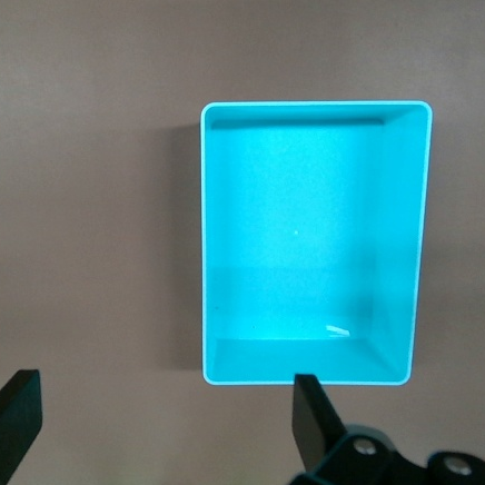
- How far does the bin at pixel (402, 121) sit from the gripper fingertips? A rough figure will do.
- About 44 cm.
